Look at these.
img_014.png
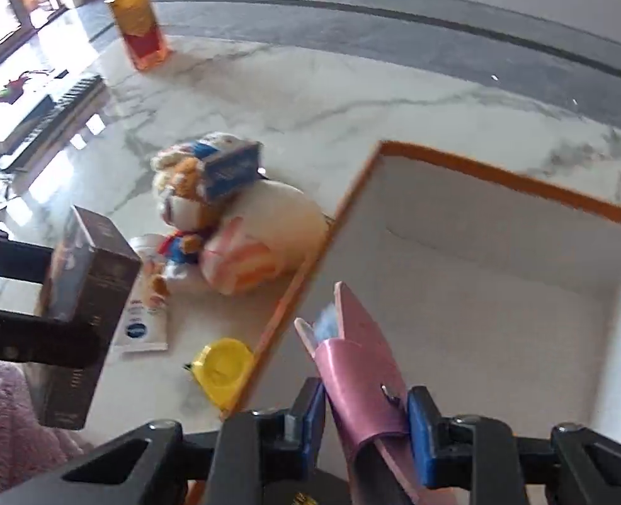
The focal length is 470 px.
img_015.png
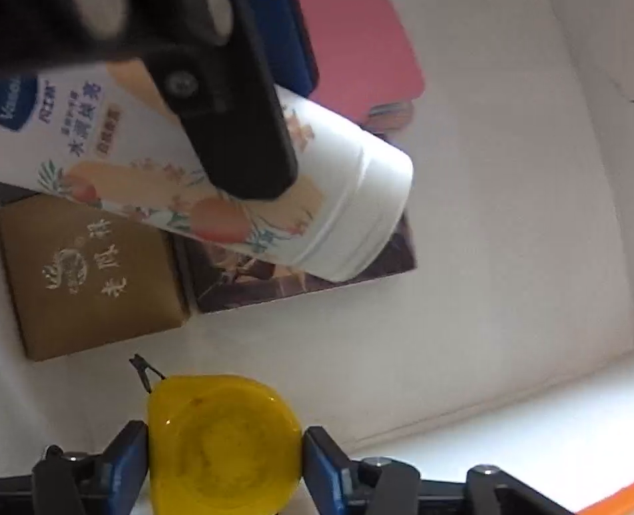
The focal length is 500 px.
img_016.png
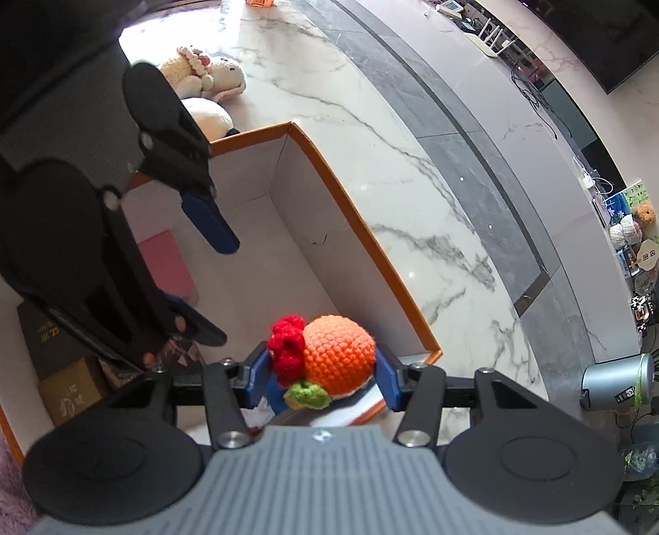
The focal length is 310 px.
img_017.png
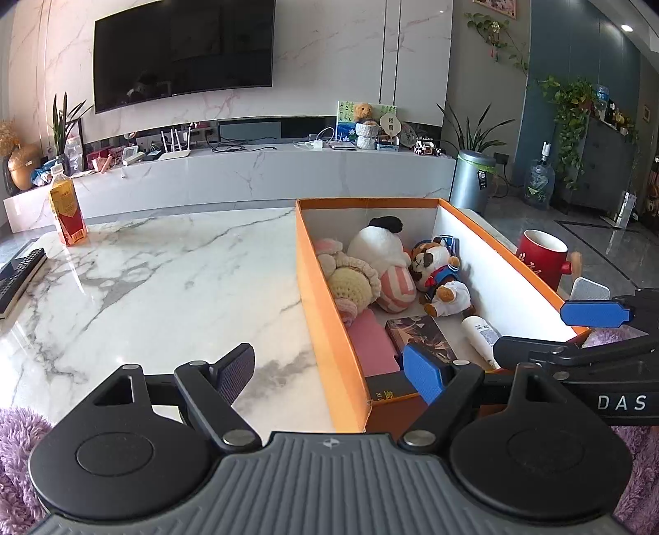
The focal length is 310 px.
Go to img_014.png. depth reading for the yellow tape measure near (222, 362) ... 13.4 inches
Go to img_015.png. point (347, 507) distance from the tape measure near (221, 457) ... 1.6 inches
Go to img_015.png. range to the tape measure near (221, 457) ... 4.6 inches
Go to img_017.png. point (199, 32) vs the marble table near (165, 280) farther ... point (199, 32)
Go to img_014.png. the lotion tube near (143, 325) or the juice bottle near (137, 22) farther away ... the juice bottle
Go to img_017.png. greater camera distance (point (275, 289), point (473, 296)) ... point (275, 289)
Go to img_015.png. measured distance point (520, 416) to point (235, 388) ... 5.6 inches
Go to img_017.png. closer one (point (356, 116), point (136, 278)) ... point (136, 278)
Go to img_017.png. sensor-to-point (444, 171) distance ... 70.6 inches
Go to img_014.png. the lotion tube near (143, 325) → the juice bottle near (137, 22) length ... 20.4 inches
